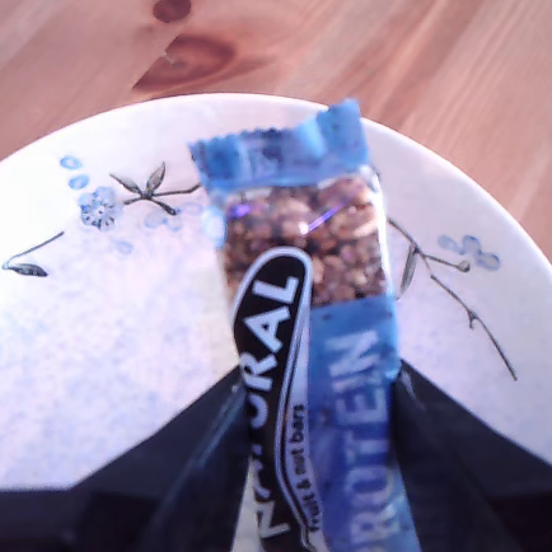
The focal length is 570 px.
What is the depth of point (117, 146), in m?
0.17
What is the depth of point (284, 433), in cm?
11.3
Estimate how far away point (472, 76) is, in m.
0.21
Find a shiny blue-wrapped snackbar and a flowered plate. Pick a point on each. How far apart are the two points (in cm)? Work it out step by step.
Shiny blue-wrapped snackbar: at (295, 192), depth ~ 11.5 cm
Flowered plate: at (57, 303), depth ~ 17.3 cm
Gap in the image plane ~ 7.7 cm
Depth gap = 17.3 - 11.5 = 5.8 cm
Straight-line distance = sqrt(gap in the image plane**2 + depth gap**2) = sqrt(7.7**2 + 5.8**2) = 9.6 cm
